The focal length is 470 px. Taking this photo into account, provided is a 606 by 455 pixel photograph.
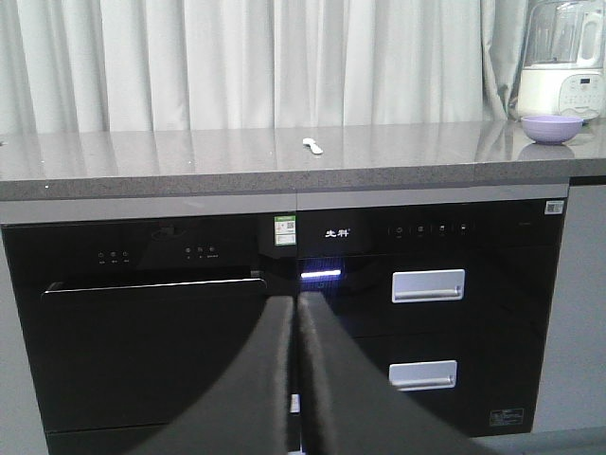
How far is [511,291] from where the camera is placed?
1.082 metres

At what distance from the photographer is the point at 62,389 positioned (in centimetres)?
103.5

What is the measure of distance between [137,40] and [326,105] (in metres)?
0.600

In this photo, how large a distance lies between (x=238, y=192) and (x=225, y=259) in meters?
0.143

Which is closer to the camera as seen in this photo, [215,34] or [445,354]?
[445,354]

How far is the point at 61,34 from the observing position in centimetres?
138.0

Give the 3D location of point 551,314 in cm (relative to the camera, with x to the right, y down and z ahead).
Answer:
(60.1, 24.5, 110.7)

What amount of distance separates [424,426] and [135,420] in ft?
3.837

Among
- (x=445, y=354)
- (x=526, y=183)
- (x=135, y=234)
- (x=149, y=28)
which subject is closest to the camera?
(x=135, y=234)

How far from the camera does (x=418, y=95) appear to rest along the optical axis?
155.4cm

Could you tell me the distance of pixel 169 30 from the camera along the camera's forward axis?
1384mm

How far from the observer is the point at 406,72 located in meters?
1.532

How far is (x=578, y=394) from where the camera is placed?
1189mm

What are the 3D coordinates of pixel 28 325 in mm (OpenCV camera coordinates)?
(-538, 240, 978)

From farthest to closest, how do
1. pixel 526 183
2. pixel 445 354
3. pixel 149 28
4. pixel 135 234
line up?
pixel 149 28
pixel 445 354
pixel 526 183
pixel 135 234

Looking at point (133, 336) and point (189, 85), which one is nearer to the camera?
point (133, 336)

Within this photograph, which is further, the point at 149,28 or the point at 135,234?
the point at 149,28

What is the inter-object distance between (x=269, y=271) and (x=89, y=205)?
37.3cm

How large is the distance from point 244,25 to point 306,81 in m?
0.266

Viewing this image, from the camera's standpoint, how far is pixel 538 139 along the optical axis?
44.68 inches

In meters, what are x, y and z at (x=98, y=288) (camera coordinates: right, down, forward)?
(-0.391, 0.162, 0.960)

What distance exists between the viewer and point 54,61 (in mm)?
1396

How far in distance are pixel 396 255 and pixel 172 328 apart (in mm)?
502
